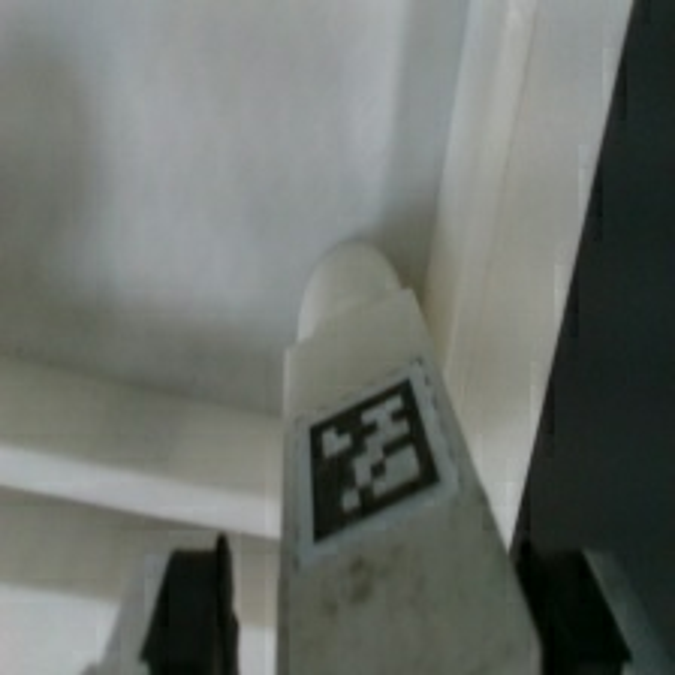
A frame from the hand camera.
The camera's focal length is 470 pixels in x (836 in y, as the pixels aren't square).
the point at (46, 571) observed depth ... 126 mm
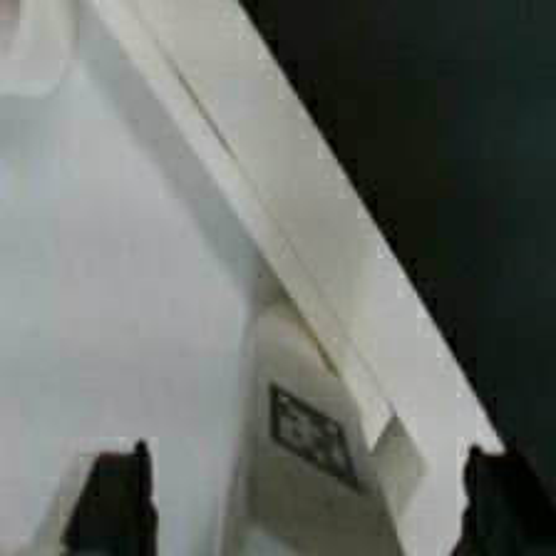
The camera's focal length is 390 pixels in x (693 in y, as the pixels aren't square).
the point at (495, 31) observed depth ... 147 mm
